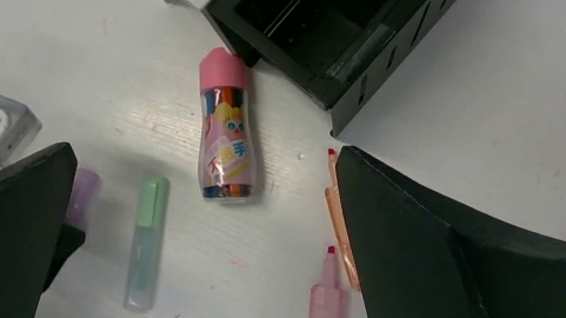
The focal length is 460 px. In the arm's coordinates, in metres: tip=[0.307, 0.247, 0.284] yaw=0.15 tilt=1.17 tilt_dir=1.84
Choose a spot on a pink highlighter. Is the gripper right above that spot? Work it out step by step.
Pink highlighter: pixel (326, 297)
Going straight down, the gripper lands at: (302, 202)
Error right in the picture ~ 0.016 m
Error up in the picture ~ -0.073 m
Picture right, in the arm's axes = (cos(yaw), sin(yaw)) = (cos(0.15), sin(0.15)) = (0.989, 0.149)
Picture up, in the arm's axes = (-sin(yaw), cos(yaw)) = (-0.149, 0.989)
Move = error right * picture right + error up * picture up = 0.016 * (0.989, 0.149) + (-0.073) * (-0.149, 0.989) = (0.027, -0.070) m
New position = tip + move = (0.307, 0.247) + (0.027, -0.070) = (0.334, 0.177) m
Distance to move = sqrt(0.027**2 + (-0.070)**2) = 0.075 m
Lined up (within 0.02 m)? 0.075 >= 0.02, so no
